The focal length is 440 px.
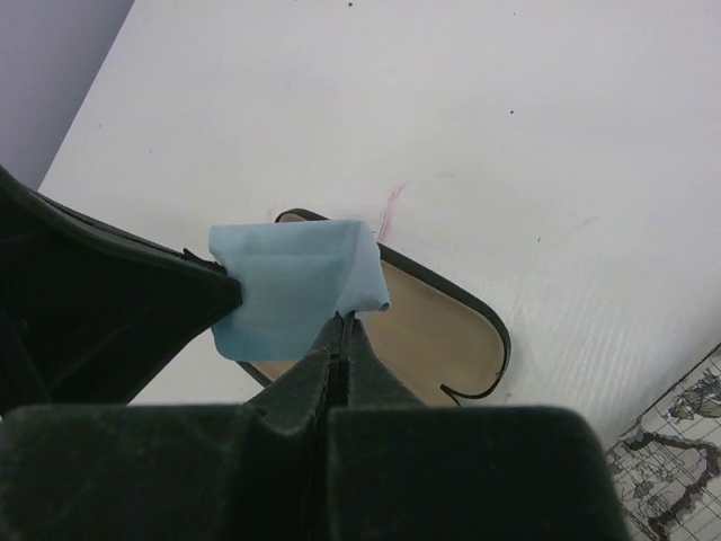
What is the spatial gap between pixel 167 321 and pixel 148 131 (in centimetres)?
32.3

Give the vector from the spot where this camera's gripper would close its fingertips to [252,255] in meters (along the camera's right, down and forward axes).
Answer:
(-0.040, -0.027, 0.034)

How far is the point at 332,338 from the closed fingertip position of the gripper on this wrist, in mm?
23

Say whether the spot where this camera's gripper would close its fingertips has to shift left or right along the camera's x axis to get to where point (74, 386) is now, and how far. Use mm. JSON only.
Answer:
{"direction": "left", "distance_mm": 79}

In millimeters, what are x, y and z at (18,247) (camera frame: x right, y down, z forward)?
(-82, -6, 104)

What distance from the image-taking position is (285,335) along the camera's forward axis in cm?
19.3

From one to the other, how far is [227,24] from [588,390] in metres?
0.418

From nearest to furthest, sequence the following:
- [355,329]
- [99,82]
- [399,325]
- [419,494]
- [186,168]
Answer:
[419,494] < [355,329] < [399,325] < [186,168] < [99,82]

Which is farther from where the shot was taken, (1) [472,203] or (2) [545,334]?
(1) [472,203]

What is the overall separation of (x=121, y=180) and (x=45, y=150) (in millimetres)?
174

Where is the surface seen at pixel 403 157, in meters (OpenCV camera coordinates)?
(0.027, -0.078, 0.297)

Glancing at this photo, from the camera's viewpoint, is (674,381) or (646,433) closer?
(646,433)

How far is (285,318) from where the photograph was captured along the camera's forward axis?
0.621 ft

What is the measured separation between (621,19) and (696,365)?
0.678ft

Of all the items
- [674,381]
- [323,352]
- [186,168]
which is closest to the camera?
[323,352]

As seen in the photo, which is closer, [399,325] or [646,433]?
[646,433]

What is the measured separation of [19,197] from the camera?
97 millimetres

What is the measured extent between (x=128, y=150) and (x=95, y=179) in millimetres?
46

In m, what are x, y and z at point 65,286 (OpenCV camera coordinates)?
(-0.082, 0.004, 0.120)

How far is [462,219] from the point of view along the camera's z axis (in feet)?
0.887

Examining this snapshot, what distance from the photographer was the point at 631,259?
229mm

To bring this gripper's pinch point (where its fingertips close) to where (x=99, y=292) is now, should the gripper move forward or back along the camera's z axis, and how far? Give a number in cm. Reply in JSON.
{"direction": "back", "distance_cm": 1.9}

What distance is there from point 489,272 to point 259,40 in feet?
0.946

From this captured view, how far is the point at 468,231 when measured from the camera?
26.7 centimetres

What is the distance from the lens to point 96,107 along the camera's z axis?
452mm

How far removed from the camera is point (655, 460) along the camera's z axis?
0.176 metres

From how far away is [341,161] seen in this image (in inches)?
12.42
